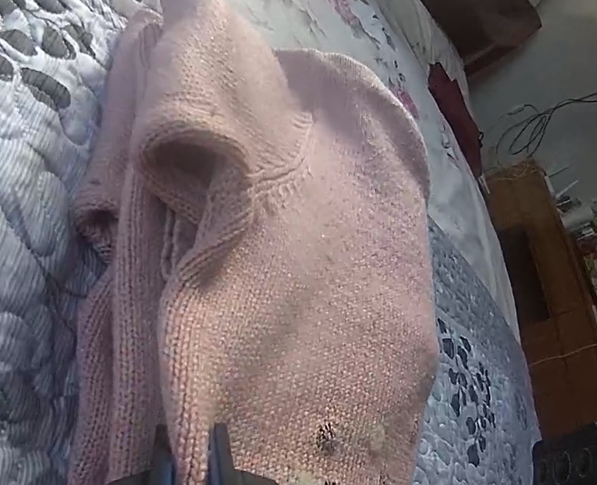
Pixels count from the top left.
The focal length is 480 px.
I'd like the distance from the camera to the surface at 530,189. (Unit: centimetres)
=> 228.0
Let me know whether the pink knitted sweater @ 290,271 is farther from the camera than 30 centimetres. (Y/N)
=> N
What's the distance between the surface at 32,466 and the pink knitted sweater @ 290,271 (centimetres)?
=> 11.4
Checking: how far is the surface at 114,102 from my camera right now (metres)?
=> 0.193
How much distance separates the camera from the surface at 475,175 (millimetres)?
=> 1428
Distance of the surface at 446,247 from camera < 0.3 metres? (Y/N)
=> N
